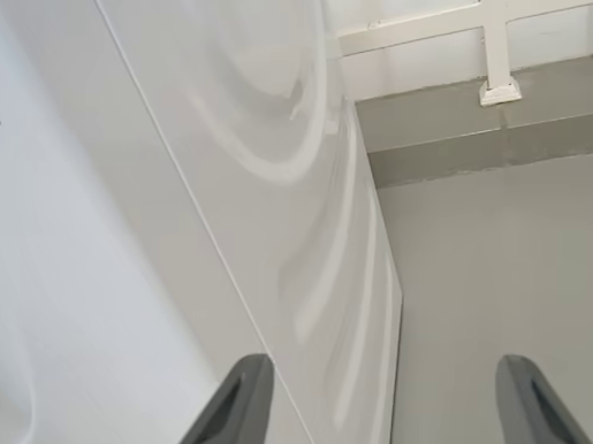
(1) Tell me the distance from the viewpoint to the machine at pixel column 150, row 153. (in inches) Tell me briefly.
Solution: It's 9.4 inches away.
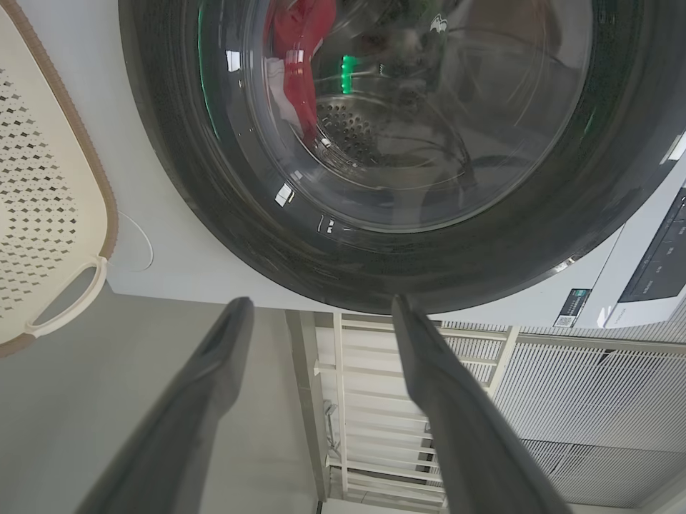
(2) Tell me the distance from the viewpoint to the perforated steel drum at pixel column 350, row 128. (in inches) Tell me briefly.
Solution: It's 16.5 inches away.
